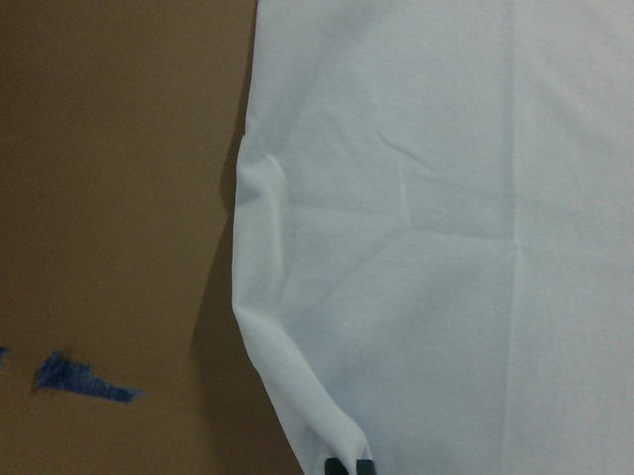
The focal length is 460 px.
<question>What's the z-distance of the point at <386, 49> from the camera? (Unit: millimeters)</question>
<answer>Approx. 233 mm</answer>
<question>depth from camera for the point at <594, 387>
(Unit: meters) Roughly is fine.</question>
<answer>Approx. 0.23 m</answer>
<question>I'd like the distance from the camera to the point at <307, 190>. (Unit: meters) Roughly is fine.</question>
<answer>Approx. 0.20 m</answer>
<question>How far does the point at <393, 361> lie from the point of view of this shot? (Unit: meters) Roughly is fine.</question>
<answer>Approx. 0.20 m</answer>
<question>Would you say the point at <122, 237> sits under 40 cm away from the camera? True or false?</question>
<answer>True</answer>
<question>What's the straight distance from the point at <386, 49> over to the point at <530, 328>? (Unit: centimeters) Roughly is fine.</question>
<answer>Approx. 16 cm</answer>
